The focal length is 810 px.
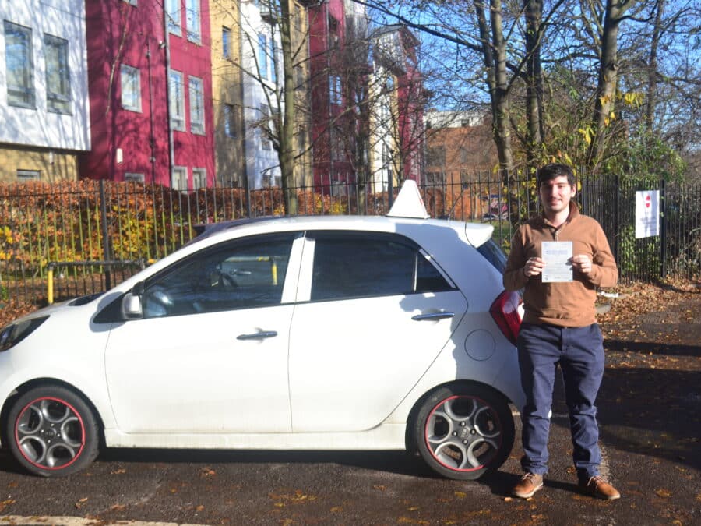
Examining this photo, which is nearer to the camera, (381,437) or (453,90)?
(381,437)

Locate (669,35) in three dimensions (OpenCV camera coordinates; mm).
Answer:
(6883, -4908, 17415)

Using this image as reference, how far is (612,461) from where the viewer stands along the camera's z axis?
212 inches

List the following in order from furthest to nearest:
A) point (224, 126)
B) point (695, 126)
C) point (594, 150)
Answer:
point (224, 126)
point (695, 126)
point (594, 150)

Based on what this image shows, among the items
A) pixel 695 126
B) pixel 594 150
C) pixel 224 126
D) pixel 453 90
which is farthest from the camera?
pixel 224 126

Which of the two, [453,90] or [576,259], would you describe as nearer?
[576,259]

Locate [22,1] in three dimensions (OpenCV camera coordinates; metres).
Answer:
(-7.76, -6.18, 19.39)

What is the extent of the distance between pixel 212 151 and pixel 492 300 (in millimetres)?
25159

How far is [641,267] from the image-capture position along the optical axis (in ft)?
50.1

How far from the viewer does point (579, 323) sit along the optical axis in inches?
184

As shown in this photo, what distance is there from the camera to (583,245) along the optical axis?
15.3ft

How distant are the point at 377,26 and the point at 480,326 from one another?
72.7 feet

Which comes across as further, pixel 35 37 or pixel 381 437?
pixel 35 37

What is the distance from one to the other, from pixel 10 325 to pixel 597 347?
3951 mm

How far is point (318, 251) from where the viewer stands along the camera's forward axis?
17.5 feet

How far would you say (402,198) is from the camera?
587 centimetres

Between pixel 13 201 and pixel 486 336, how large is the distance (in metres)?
12.2

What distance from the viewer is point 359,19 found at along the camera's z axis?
2986 centimetres

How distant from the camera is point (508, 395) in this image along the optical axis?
5.00 m

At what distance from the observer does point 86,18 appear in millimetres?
21750

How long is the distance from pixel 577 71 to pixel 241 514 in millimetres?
15707

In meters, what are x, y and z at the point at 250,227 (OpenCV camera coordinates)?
(-0.67, -0.23, 5.45)

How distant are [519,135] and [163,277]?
1112cm
